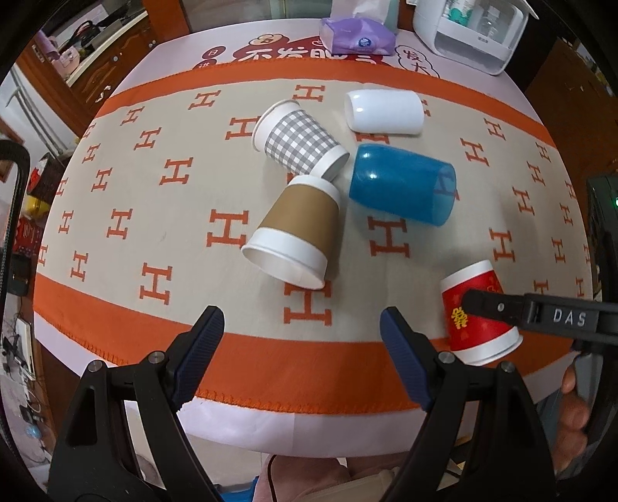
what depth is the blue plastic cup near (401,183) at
Depth: 0.205 meters.
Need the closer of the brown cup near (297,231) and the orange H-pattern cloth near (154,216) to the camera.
The brown cup, by the look of it.
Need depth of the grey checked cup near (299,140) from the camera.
Approximately 0.213 meters.
